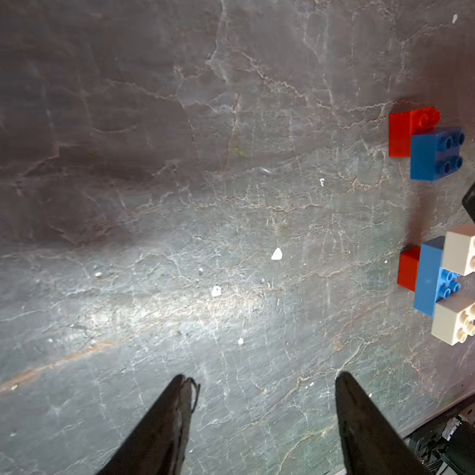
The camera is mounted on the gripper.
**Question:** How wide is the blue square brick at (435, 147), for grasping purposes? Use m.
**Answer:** Side to side, the width of the blue square brick at (435, 147) is about 0.035 meters.

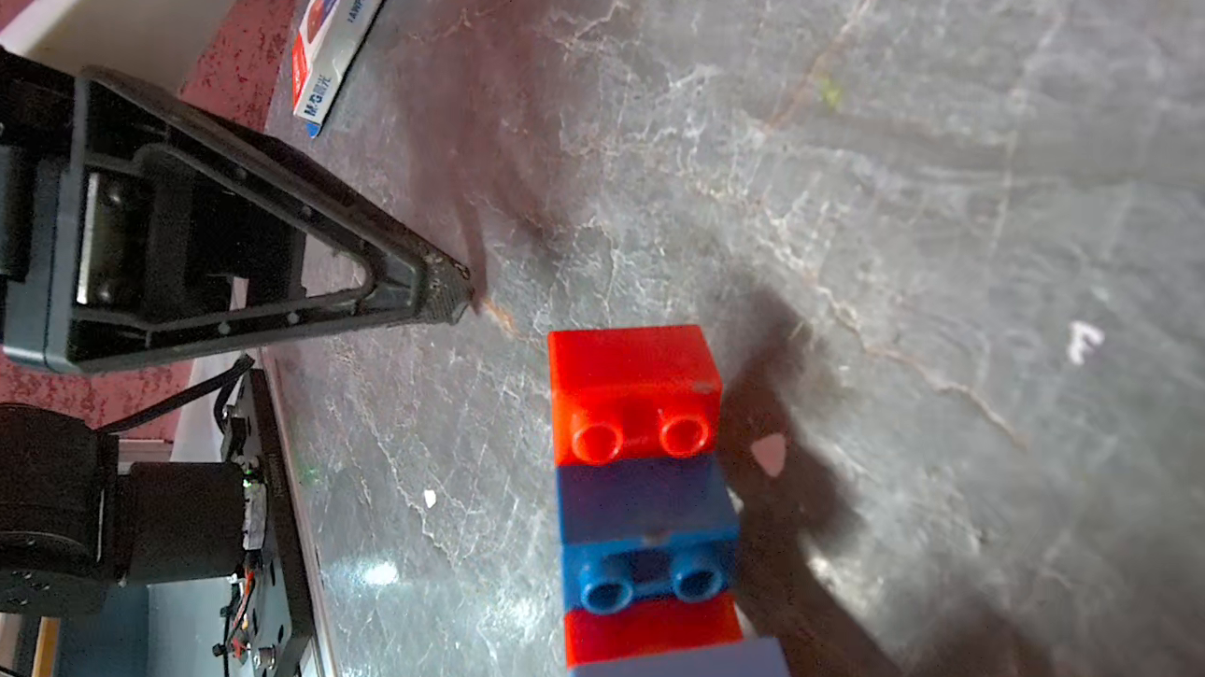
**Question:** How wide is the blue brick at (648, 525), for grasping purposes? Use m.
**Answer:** Side to side, the width of the blue brick at (648, 525) is about 0.030 meters.

